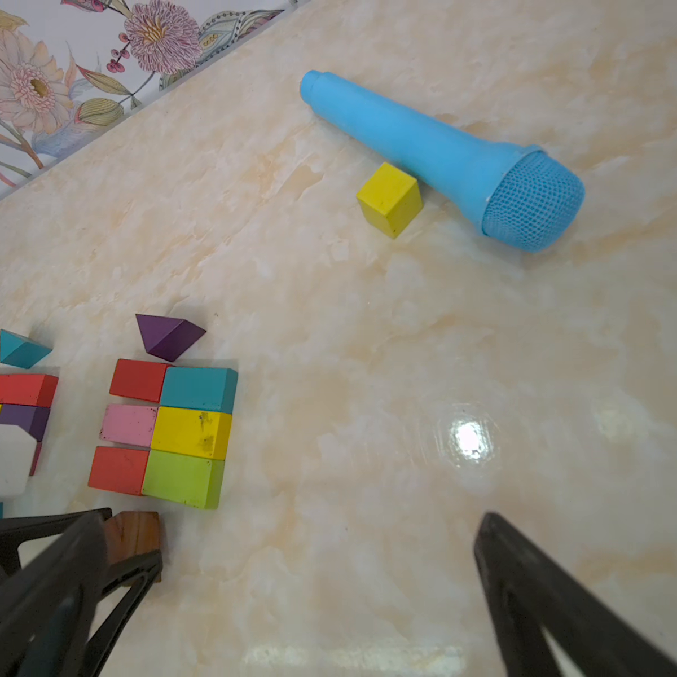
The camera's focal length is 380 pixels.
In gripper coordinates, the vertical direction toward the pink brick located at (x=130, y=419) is down.
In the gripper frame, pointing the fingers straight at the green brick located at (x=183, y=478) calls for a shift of 8cm left and 12cm down.
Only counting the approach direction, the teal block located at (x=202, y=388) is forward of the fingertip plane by 17cm.
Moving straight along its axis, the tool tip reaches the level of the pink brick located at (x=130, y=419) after 18cm.
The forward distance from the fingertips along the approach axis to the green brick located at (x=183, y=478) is 13cm.
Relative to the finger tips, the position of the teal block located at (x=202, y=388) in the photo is higher.
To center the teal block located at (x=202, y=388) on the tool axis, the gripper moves 7cm left and 8cm down.
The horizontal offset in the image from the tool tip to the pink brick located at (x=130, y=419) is 13cm left.
